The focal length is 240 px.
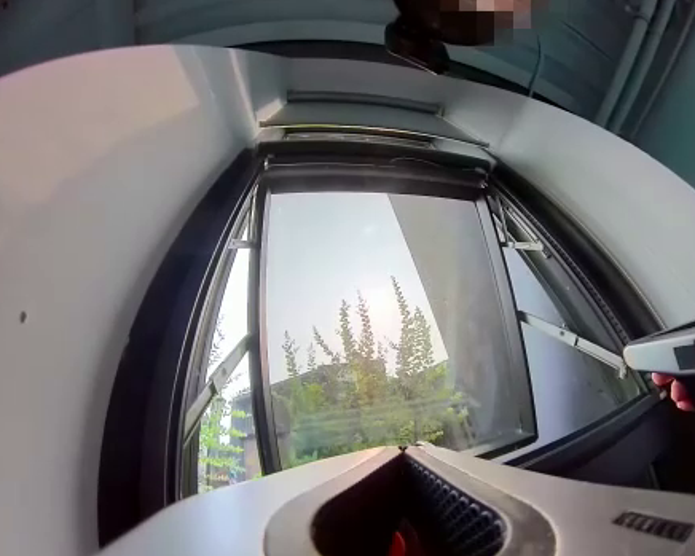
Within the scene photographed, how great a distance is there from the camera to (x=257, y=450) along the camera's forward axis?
417 mm

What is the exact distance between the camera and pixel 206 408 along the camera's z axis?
296mm

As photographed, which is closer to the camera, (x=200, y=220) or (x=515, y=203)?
(x=200, y=220)

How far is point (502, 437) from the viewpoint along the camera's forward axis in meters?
0.45

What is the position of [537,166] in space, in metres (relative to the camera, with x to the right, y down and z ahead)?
(0.505, -0.346, 0.538)

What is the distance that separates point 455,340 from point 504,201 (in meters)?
0.43

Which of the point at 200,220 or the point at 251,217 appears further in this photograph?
the point at 251,217

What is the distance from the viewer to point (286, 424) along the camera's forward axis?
47.9cm

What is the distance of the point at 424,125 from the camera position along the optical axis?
910mm

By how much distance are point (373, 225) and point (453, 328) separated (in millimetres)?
357

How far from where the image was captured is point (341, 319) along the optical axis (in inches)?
22.49

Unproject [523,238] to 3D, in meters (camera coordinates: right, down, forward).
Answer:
(0.464, -0.129, 0.551)

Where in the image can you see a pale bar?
(365, 133)

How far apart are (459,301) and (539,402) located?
0.39m

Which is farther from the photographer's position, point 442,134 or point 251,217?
point 442,134

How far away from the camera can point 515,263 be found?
1.933 ft

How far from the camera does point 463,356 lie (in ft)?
1.81

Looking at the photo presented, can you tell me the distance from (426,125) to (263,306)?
92.3 cm
